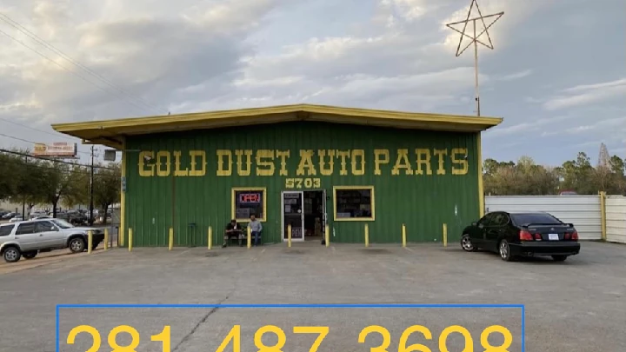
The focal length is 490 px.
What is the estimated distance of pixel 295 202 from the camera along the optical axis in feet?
68.3

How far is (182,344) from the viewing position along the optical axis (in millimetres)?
6098

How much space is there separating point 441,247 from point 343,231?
13.2ft

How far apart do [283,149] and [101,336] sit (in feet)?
47.7

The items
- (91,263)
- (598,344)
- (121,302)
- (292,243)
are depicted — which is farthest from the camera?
(292,243)

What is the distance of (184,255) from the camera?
16750 mm

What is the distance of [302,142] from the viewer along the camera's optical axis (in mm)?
20703

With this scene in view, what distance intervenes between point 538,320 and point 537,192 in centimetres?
6690

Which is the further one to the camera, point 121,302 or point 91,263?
point 91,263

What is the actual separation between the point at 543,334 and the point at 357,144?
14.7 metres

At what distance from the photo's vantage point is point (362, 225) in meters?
20.5

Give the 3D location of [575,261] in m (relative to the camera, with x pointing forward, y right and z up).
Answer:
(14.48, 7.67, -2.49)

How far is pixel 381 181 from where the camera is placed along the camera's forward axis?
67.7ft

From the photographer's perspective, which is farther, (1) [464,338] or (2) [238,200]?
(2) [238,200]

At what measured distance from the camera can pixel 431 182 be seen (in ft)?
67.8

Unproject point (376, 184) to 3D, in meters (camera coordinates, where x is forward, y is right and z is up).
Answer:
(20.61, 2.66, -0.36)

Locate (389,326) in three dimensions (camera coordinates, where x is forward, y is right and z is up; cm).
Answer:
(689, 106, -210)

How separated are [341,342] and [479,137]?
54.2 feet

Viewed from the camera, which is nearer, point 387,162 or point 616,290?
point 616,290

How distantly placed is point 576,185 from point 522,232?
57.0 m

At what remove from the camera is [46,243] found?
66.9 feet

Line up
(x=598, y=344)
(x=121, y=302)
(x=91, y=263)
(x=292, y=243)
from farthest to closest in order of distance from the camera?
1. (x=292, y=243)
2. (x=91, y=263)
3. (x=121, y=302)
4. (x=598, y=344)

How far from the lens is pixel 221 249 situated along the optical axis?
18.6 metres
